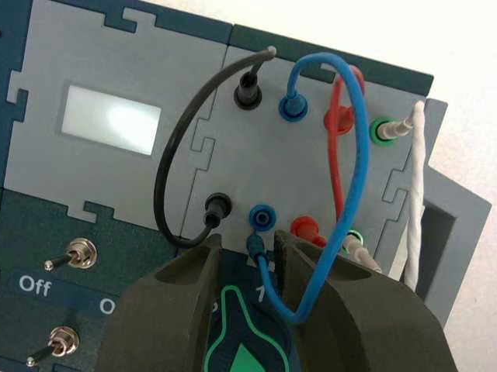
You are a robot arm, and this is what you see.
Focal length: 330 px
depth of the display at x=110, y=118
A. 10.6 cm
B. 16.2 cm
B
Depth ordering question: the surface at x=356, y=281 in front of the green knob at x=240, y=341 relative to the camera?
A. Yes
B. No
A
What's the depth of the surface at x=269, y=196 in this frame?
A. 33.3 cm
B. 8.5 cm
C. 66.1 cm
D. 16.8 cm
D
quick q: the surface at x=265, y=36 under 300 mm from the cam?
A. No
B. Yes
B
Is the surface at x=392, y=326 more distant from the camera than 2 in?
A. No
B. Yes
B
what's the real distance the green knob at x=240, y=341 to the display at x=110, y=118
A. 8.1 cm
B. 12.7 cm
B
